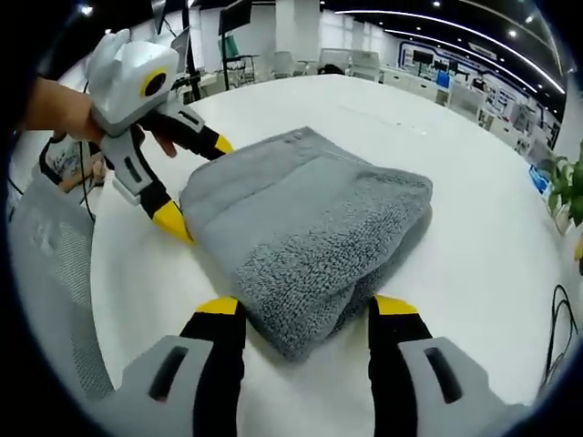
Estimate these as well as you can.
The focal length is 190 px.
Query: Who's closer to the camera, the surface at (324, 278) or the towel at (310, 218)?
Result: the surface at (324, 278)
Query: Depth reading at the surface at (412, 240)? [meters]
Result: approximately 0.159 metres
Query: Tell me how far into the scene the surface at (191, 133) sits, measured from the camera. [meters]
Result: approximately 0.180 metres
Query: Given the surface at (180, 143) and the surface at (300, 52), return the one closer to the camera.
Result: the surface at (180, 143)
Query: How far into the scene is the surface at (252, 196), counting from the camera? [meters]
Result: approximately 0.158 metres
Query: Estimate the distance from the camera to the surface at (422, 344). [meters]
Result: approximately 0.051 metres
Query: Measure the surface at (422, 344) to the towel at (310, 218), straight line. [meters]
Result: approximately 0.102 metres
Query: distance from the surface at (412, 240) to the surface at (180, 143)? [meters]
Result: approximately 0.273 metres
